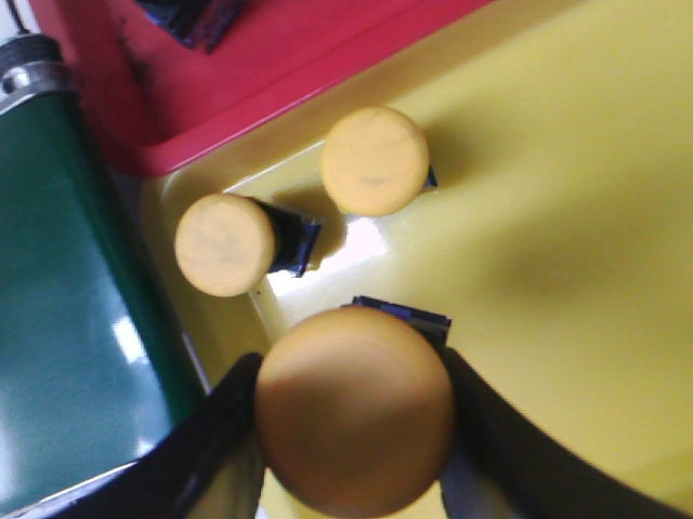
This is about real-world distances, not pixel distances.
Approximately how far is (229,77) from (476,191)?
140 millimetres

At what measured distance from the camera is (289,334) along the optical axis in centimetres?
10.2

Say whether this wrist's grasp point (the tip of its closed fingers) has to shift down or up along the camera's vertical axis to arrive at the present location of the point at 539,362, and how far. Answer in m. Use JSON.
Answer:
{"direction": "down", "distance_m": 0.022}

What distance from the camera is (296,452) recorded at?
94mm

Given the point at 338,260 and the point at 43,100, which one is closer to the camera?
the point at 43,100

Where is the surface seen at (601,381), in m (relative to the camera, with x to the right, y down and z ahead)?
(0.115, 0.061, 0.244)

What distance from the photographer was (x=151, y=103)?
0.932 feet

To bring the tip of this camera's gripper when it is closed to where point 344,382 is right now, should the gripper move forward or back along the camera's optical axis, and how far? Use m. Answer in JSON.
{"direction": "back", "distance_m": 0.022}

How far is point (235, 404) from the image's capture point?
0.295 ft

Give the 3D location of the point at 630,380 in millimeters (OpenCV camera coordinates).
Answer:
(127, 60, 242)

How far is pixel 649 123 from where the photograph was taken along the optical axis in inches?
9.32

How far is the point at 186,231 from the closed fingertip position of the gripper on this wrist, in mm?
114

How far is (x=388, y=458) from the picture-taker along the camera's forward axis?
92 millimetres

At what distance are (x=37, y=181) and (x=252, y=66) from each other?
0.116m

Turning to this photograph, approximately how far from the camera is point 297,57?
0.270m

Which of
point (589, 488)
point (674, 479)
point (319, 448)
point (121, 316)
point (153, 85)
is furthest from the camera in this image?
point (153, 85)

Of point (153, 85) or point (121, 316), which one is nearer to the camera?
point (121, 316)

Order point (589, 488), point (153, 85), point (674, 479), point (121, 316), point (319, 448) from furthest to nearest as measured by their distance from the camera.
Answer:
1. point (153, 85)
2. point (674, 479)
3. point (121, 316)
4. point (319, 448)
5. point (589, 488)

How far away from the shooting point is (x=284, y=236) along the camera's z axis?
0.229 m

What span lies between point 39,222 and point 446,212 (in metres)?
0.179

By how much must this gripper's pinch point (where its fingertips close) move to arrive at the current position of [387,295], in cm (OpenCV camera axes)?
(1.8, -0.8, 14.7)

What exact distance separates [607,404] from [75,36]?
1.007 feet

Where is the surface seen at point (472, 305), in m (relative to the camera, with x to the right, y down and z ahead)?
(0.059, 0.028, 0.256)

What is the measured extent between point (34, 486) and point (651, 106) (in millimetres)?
315

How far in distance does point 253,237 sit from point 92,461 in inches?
4.68

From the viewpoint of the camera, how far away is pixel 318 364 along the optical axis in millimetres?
96
